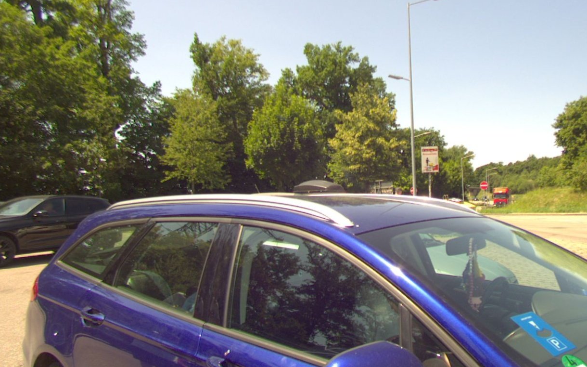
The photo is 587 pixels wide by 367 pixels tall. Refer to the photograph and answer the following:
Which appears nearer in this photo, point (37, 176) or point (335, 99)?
point (37, 176)

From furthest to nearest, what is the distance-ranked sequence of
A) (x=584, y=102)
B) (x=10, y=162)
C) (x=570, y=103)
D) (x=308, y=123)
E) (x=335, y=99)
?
(x=335, y=99)
(x=570, y=103)
(x=584, y=102)
(x=308, y=123)
(x=10, y=162)

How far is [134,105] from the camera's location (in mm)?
41929

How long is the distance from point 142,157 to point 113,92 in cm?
808

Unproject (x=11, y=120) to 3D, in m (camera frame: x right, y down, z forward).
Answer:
(-16.71, -3.65, 30.63)

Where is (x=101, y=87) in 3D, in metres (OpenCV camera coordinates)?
(-12.53, -6.11, 33.26)

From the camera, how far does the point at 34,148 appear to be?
26178 millimetres

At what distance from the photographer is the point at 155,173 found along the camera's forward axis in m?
40.3

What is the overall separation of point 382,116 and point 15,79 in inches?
822

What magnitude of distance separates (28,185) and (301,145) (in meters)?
17.1

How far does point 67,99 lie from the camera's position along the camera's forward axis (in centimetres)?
2876

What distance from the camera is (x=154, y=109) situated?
134 feet

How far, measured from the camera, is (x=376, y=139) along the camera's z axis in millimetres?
23377

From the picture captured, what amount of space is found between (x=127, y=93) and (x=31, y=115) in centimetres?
1230

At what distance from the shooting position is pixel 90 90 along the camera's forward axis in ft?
105

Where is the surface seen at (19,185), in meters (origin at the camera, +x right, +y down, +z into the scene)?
(-15.24, 0.12, 28.67)

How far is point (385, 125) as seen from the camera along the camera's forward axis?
24.1 m

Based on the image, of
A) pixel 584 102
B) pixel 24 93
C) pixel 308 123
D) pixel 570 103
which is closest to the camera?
pixel 24 93

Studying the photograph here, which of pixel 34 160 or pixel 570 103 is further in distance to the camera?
pixel 570 103

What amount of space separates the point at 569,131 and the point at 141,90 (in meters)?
40.6

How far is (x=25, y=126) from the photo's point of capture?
1145 inches

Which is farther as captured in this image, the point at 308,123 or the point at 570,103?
the point at 570,103

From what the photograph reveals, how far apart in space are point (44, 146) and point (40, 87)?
7.17 metres
